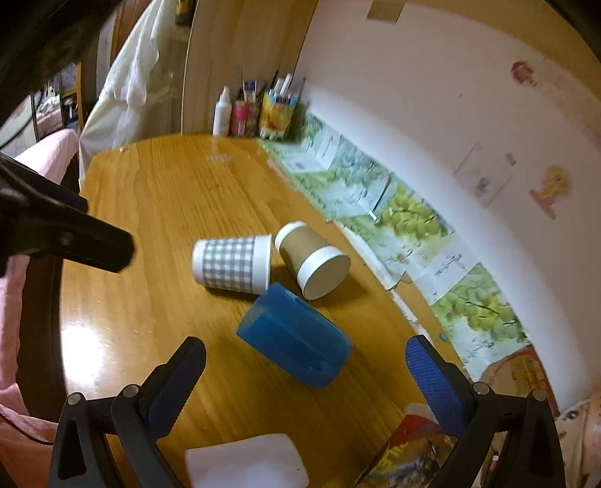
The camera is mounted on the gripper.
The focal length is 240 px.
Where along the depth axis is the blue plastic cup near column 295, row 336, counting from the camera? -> About 20.2 centimeters.
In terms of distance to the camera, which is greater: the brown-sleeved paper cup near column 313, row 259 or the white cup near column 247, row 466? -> The brown-sleeved paper cup.
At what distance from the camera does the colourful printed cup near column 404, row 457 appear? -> About 12.9 centimeters.
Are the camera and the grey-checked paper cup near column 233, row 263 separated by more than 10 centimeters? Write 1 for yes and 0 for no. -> 1
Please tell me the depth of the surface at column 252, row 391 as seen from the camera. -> About 20.3 centimeters.
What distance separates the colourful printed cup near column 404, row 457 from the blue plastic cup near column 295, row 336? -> About 15.4 centimeters.
